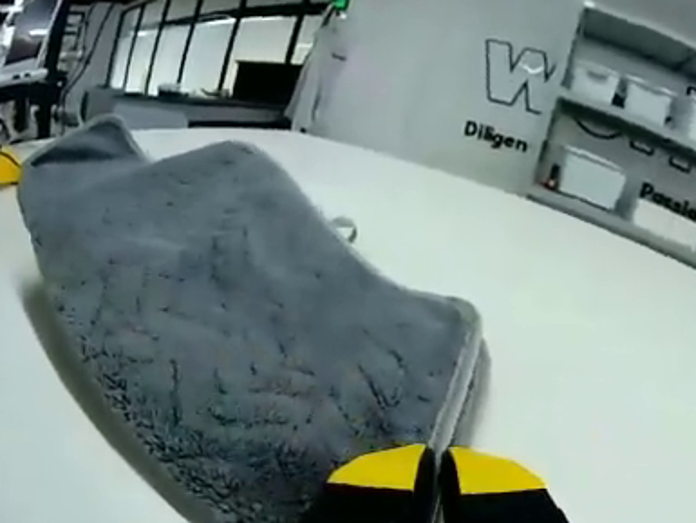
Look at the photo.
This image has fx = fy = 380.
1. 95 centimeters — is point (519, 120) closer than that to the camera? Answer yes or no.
no
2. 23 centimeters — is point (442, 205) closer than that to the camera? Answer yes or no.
no
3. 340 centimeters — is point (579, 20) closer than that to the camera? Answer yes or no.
yes
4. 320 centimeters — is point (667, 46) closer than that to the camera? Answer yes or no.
yes
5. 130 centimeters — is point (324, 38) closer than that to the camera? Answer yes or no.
no
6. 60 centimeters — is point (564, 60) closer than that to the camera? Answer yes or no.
no
